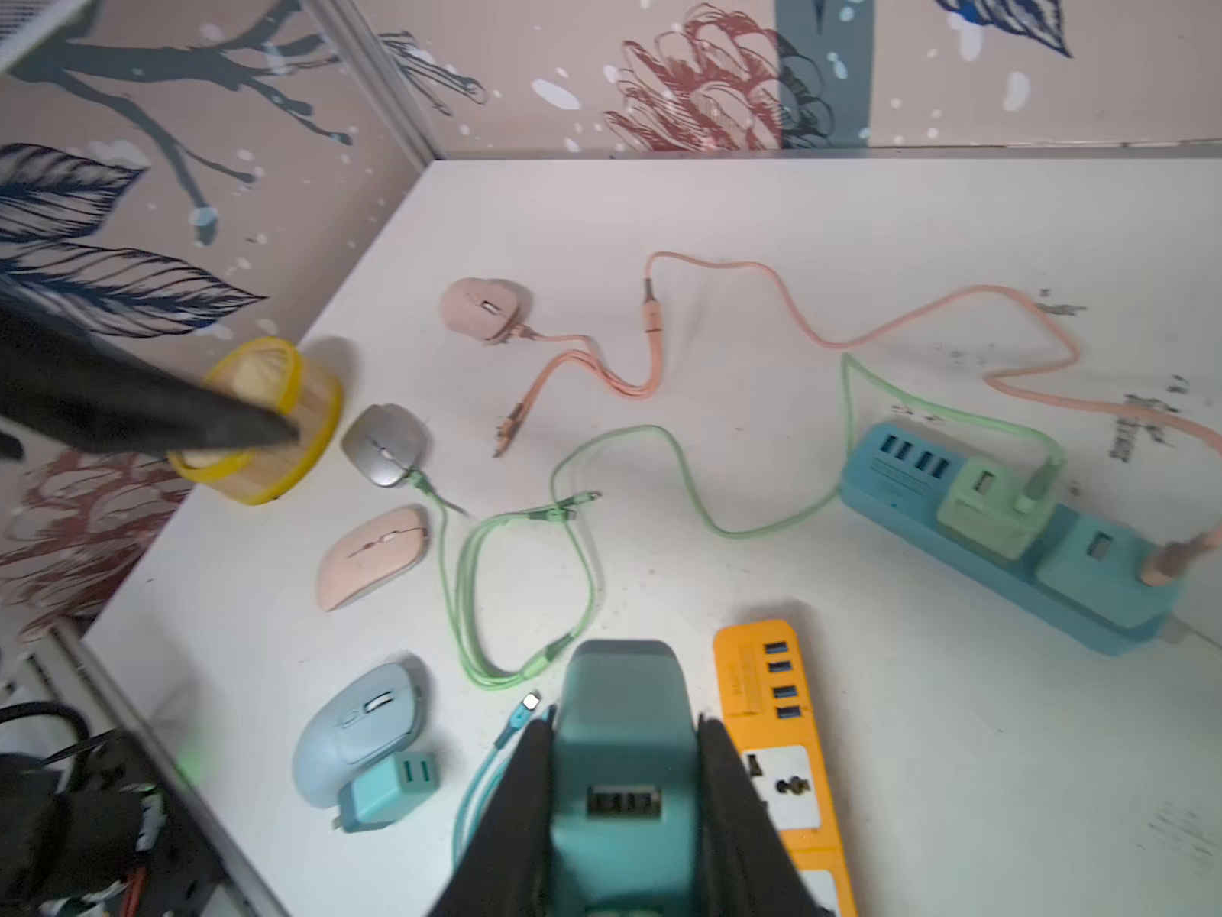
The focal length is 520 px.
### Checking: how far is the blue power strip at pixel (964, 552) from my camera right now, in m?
0.286 metres

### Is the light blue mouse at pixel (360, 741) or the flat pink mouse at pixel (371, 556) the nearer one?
the light blue mouse

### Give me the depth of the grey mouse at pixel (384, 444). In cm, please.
49.7 centimetres

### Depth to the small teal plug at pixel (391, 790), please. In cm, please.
32.5 centimetres

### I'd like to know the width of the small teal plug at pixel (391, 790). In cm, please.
3.9 centimetres

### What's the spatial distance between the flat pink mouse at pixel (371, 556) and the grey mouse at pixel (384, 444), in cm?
10.7 centimetres

